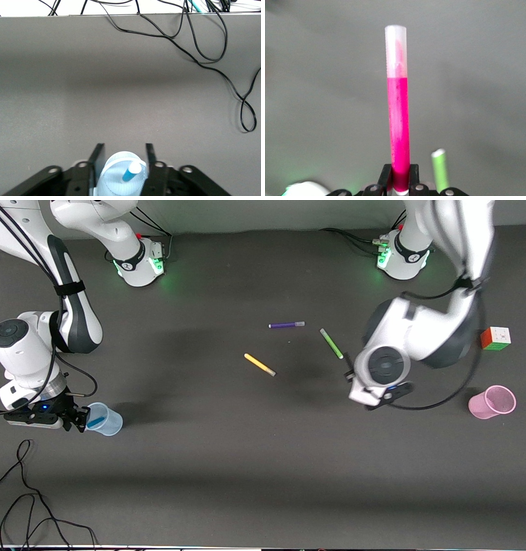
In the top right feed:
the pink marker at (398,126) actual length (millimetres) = 130
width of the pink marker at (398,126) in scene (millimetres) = 15
